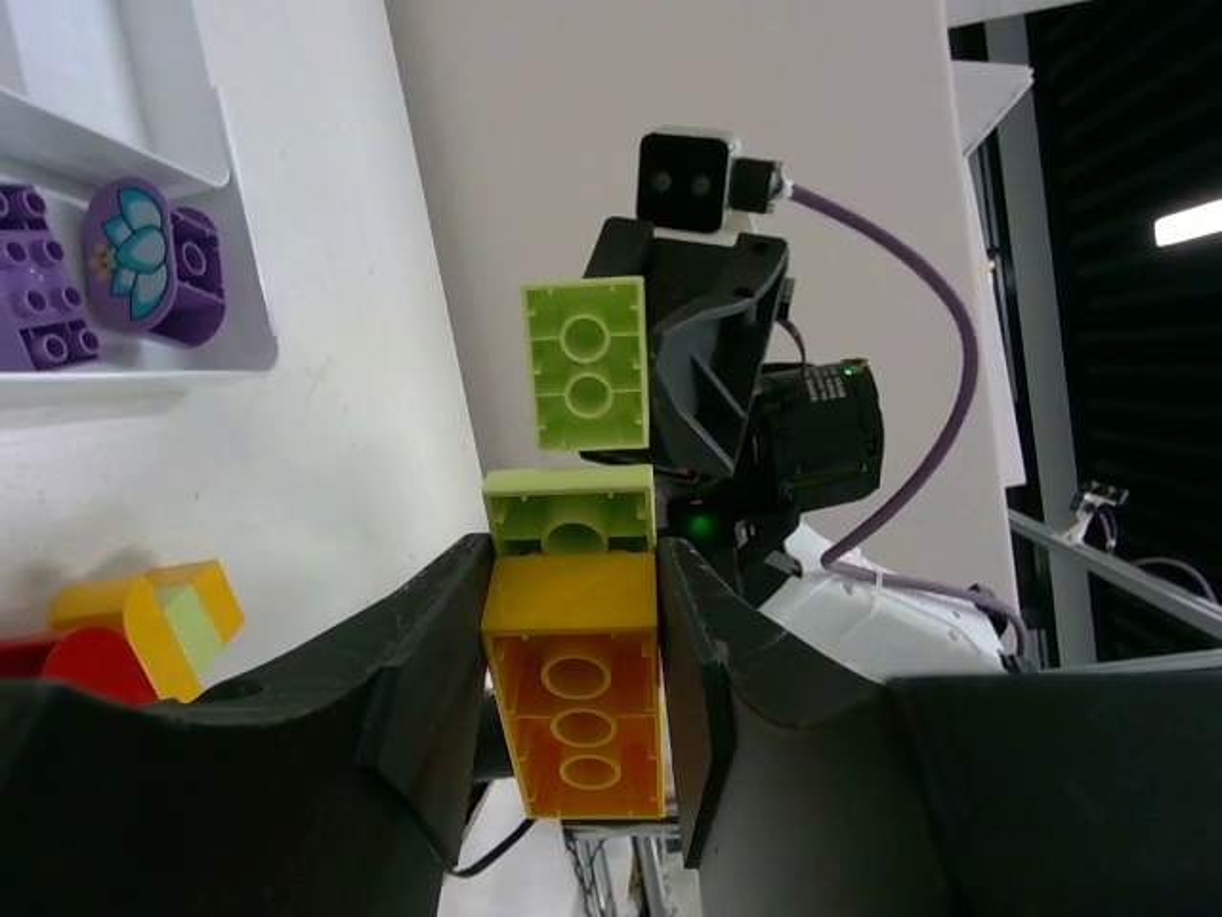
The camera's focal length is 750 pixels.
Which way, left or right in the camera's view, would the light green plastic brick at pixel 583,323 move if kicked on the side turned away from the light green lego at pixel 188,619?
left
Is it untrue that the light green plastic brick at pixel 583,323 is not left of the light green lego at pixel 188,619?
no
